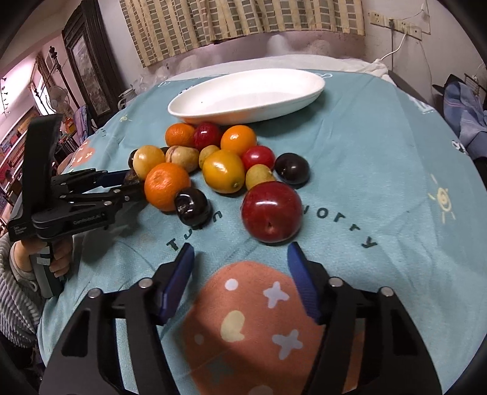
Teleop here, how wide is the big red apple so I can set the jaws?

4.1 centimetres

